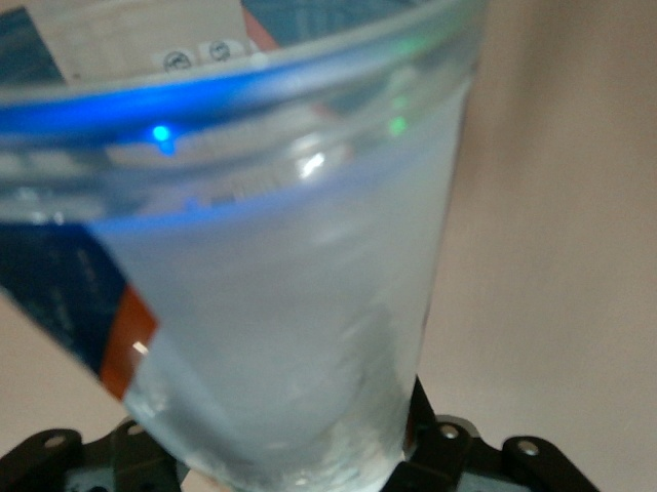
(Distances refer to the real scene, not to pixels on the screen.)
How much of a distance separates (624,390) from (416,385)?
181 mm

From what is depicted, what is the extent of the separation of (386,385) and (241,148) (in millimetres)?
101

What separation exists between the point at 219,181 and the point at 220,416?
0.088m

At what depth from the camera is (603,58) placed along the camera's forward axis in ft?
0.485

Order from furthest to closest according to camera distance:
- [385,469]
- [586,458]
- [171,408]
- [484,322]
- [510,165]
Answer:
1. [586,458]
2. [484,322]
3. [510,165]
4. [385,469]
5. [171,408]

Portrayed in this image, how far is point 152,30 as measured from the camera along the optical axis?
0.141m

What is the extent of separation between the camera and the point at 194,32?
0.139 m

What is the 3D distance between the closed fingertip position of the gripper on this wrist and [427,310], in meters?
0.091

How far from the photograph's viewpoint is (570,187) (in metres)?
0.176

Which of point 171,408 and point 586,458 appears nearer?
point 171,408

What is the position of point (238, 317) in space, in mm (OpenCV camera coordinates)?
(-30, 21, 126)

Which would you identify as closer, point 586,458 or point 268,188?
point 268,188

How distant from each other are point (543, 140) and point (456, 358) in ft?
0.444

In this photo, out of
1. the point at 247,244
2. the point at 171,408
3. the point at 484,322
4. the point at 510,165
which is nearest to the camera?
the point at 171,408

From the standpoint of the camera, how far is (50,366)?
0.296 meters

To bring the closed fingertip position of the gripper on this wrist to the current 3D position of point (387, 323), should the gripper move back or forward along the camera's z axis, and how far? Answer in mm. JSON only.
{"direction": "forward", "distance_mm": 61}

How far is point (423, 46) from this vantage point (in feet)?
0.478

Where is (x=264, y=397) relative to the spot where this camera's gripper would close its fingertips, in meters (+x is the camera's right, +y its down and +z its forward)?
(-0.007, -0.025, -0.065)

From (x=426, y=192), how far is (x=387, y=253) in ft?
0.113

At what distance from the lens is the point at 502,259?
0.200 m

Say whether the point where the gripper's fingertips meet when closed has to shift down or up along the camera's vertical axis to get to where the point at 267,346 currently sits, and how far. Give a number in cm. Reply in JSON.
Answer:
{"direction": "up", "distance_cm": 3.5}

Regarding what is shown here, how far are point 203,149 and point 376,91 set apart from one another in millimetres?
70

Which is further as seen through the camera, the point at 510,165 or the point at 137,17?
the point at 510,165

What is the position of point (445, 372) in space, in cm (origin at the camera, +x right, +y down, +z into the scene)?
(7.1, 7.7, 24.9)

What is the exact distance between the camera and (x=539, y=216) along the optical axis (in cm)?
18.5

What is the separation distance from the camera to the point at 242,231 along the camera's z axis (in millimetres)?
150

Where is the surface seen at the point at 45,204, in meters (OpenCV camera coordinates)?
(-0.105, -0.017, 0.145)
